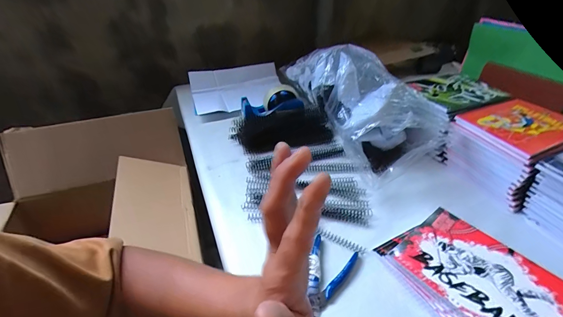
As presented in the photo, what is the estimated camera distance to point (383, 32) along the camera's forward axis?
1338 millimetres

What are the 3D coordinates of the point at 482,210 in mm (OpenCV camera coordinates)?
(378, 98, 545)

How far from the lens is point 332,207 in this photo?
0.540 meters

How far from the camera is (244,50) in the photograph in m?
1.155

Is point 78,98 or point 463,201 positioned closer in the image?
point 463,201

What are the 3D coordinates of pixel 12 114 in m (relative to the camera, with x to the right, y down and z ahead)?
(-0.900, -0.146, 0.971)

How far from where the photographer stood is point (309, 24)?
1.166m

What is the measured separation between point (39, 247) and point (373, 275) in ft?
1.319

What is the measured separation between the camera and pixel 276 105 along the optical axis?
2.362 feet

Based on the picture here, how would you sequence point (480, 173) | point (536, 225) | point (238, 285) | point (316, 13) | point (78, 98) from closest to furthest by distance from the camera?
point (238, 285), point (536, 225), point (480, 173), point (78, 98), point (316, 13)

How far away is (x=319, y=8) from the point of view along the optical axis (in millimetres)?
1110

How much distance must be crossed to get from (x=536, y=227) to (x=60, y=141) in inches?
41.76

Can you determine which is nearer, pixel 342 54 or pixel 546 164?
pixel 546 164

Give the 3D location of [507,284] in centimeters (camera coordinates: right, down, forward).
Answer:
(29.4, 16.4, 37.7)

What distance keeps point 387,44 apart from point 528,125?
0.963 m

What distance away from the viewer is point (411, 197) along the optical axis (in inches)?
21.92

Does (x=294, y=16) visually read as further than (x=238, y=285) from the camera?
Yes

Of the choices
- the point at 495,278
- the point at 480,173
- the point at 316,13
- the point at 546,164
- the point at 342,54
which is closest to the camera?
the point at 495,278

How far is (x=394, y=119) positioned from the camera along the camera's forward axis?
601 mm

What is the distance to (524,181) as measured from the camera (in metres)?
0.501

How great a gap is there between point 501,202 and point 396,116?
0.253 metres

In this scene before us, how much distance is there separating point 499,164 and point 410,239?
0.835 ft

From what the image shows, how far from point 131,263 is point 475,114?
25.86 inches
